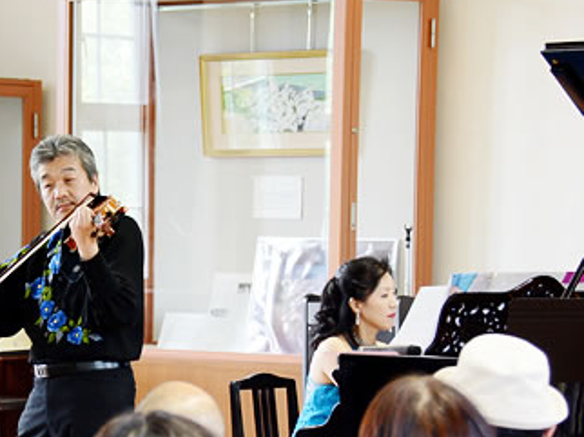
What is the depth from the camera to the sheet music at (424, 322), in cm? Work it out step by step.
Edge pixels: (390, 344), (450, 287)
True size parallel to the image plane ≈ 26.5 cm
Size in the image = √((450 - 390)² + (344 - 287)²) = 83 px
Focal length ≈ 2740 px
Depth = focal length × true size / size in the image = 2740 × 26.5 / 83 = 874.8 cm
